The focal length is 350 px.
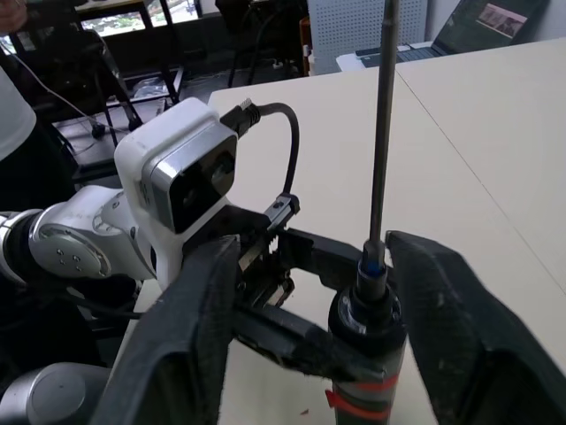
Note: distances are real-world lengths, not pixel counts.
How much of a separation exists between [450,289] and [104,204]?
22.4 cm

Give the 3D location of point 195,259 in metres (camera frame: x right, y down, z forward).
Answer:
(-0.020, 0.011, 0.082)

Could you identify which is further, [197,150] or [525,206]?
[525,206]

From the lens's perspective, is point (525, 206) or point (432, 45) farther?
point (432, 45)

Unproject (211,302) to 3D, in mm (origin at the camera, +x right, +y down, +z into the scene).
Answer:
(-14, 18, 70)

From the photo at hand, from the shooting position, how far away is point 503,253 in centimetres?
33.0

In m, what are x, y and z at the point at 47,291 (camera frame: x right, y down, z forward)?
(-0.187, 0.064, 0.277)

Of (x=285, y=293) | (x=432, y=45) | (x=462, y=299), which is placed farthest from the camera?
(x=432, y=45)

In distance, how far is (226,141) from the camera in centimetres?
15.1

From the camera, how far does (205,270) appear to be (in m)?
0.08

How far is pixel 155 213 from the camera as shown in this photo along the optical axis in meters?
0.15

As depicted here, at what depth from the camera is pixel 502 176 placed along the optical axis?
41.2cm

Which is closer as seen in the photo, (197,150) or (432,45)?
(197,150)

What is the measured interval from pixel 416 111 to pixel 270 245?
1.492 ft

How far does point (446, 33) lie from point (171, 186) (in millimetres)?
1224

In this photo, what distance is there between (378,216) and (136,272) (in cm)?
18.4

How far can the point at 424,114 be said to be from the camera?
0.55 m

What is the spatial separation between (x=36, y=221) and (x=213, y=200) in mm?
164

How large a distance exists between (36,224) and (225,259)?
0.23 metres

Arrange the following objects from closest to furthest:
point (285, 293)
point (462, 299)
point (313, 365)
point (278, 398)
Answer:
point (462, 299), point (313, 365), point (285, 293), point (278, 398)

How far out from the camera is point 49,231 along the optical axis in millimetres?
239

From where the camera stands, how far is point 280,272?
19.9 centimetres

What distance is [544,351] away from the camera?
61mm
